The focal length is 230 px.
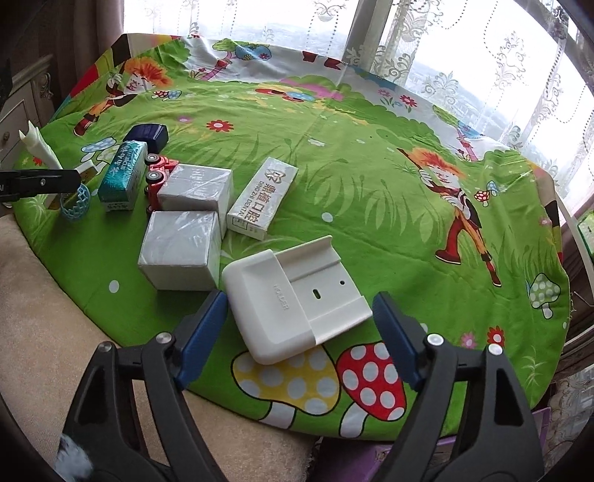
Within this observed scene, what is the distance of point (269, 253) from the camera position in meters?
0.132

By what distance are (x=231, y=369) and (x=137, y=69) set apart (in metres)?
0.542

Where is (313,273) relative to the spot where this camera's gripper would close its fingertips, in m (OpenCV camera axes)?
(0.008, -0.007, 0.026)

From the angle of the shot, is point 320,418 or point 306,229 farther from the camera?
point 306,229

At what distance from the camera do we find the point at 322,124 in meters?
0.311

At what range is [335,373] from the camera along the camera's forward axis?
0.386ft

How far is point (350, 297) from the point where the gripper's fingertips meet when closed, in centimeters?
3.8

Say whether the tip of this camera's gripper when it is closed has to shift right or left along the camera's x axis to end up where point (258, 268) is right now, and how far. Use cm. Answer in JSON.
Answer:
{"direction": "left", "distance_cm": 2.4}

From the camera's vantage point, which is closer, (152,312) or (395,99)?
(152,312)

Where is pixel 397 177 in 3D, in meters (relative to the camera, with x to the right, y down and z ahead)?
(0.119, -0.065, 0.261)

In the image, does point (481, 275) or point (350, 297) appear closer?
point (350, 297)

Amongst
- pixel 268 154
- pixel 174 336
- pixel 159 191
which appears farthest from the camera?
pixel 268 154

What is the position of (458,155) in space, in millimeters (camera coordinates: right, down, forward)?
(323, -153, 368)

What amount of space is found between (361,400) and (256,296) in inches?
3.65

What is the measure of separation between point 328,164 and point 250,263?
0.523 ft

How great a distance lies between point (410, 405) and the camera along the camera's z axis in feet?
0.347

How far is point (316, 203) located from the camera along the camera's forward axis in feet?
0.656

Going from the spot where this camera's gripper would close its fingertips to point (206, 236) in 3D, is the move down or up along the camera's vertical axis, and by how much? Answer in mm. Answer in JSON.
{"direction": "up", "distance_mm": 33}

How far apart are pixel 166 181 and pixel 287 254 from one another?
0.096 m

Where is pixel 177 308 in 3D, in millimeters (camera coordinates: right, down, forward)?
(-77, 49, 122)

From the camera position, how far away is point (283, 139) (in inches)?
10.27

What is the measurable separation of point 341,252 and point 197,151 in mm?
180

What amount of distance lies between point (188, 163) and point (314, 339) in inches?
7.76

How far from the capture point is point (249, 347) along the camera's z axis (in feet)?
0.342

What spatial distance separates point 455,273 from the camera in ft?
0.604

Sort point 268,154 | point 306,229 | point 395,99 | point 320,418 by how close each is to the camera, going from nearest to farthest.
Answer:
point 320,418 < point 306,229 < point 268,154 < point 395,99

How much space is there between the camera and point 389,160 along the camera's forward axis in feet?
0.941
